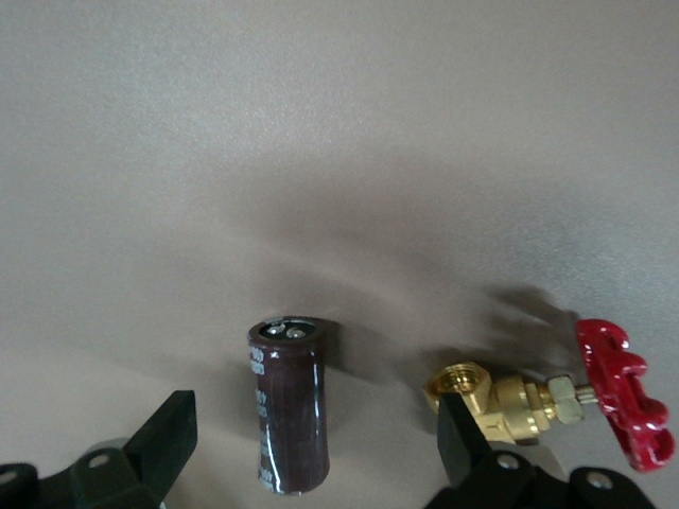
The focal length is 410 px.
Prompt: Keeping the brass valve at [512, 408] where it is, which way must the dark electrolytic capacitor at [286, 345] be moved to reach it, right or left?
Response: right

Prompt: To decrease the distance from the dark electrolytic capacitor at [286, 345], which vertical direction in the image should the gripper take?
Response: up

